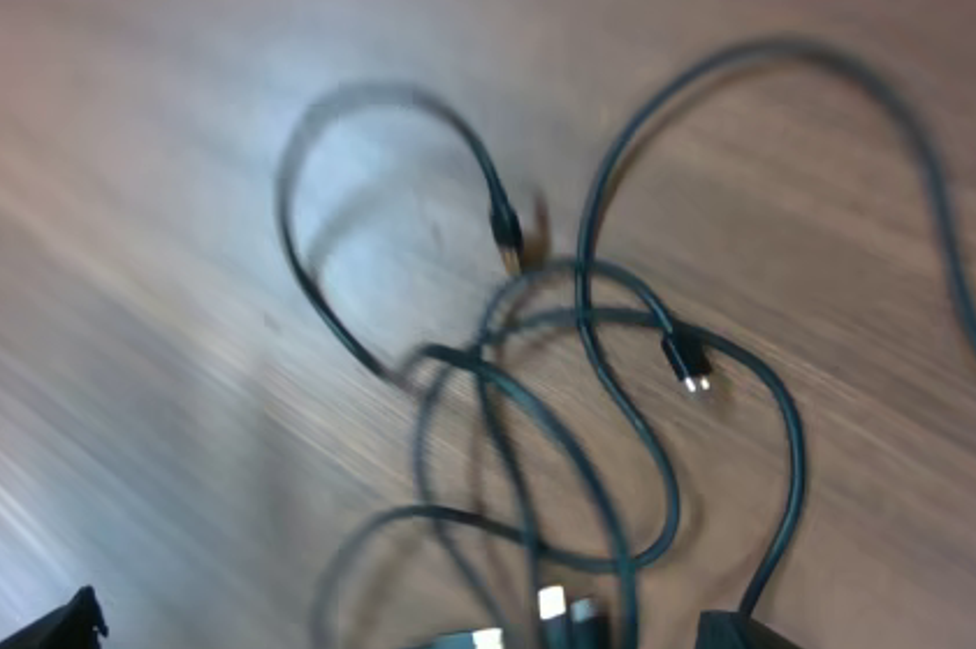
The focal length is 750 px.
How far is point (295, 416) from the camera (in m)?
0.390
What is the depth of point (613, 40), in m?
0.359
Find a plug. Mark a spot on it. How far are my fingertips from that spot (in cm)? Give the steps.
Where the fingertips would meet: pixel (403, 647), depth ≈ 9.5 cm
Plug: pixel (687, 360), depth ≈ 32.7 cm
Ahead = object depth - fingertip depth = 32.7 - 9.5 = 23.2 cm
Right of the fingertips ≈ 12.3 cm
Down from the fingertips ≈ -4.0 cm
Distance = √(ahead² + right² + down²) = √(23.2² + 12.3² + (-4.0)²) = 26.6 cm
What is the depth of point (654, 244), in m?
0.341
